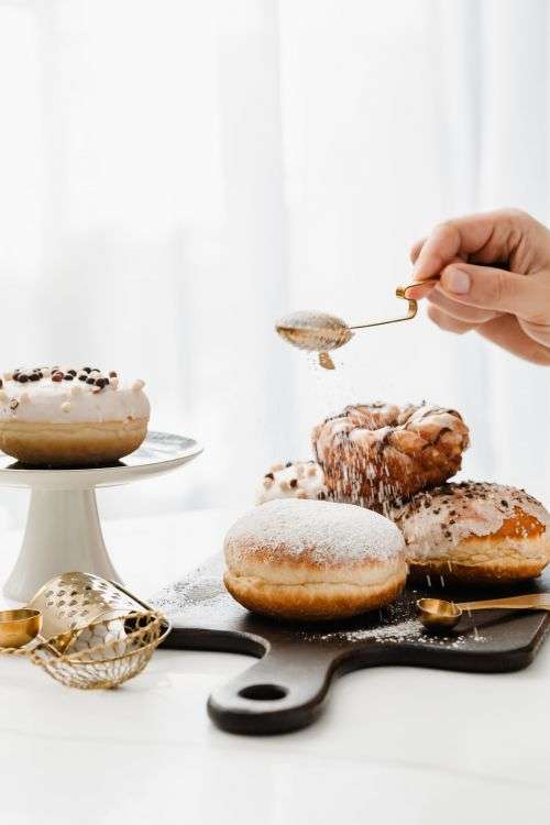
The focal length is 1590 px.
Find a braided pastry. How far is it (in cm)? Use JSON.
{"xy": [388, 451], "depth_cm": 91.1}
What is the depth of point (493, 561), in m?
0.873
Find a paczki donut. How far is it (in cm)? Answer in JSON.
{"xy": [312, 560], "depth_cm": 80.5}
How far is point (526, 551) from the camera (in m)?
0.875
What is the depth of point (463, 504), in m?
0.886
